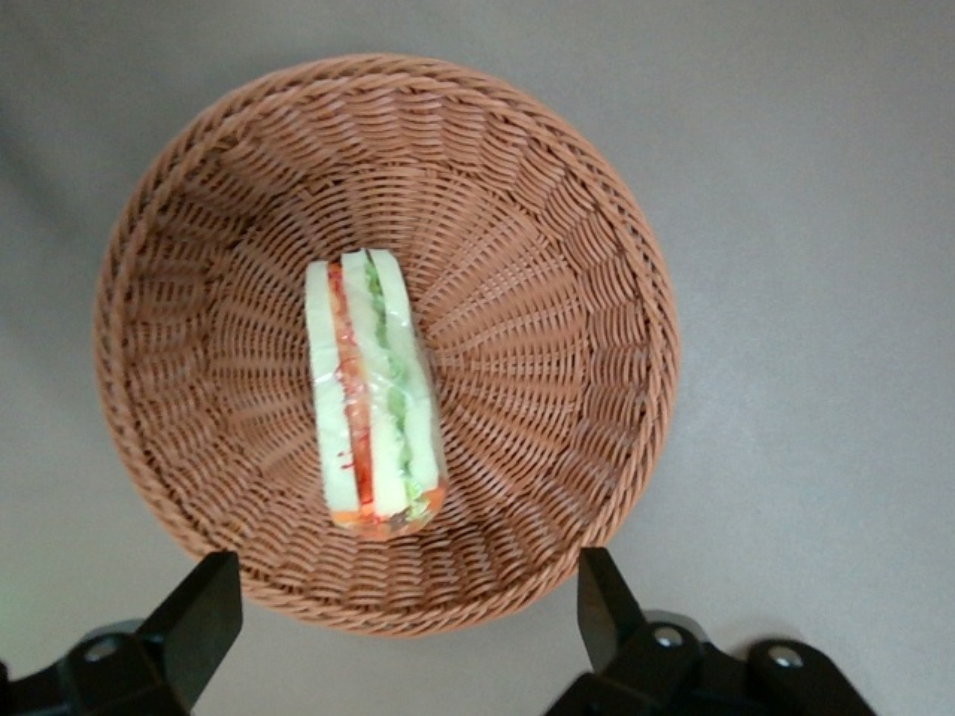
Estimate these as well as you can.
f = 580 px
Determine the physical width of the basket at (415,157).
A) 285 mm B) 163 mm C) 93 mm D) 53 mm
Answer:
A)
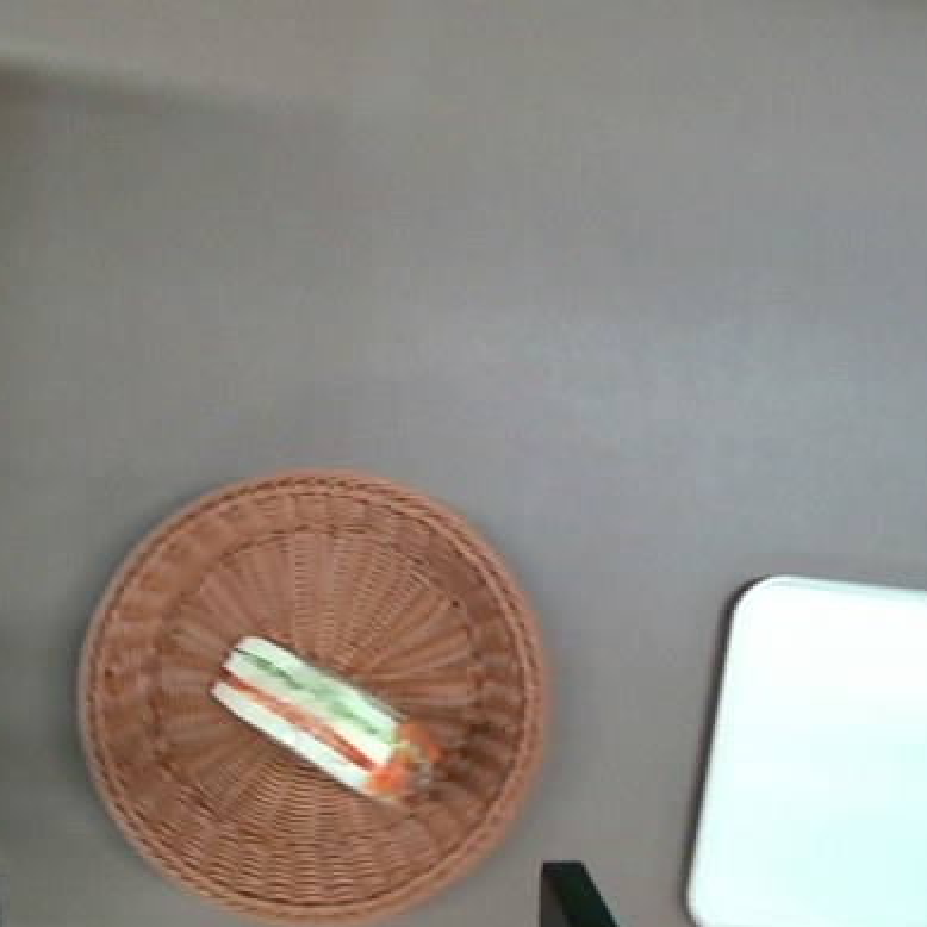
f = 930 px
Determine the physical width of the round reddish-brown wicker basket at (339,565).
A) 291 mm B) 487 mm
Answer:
A)
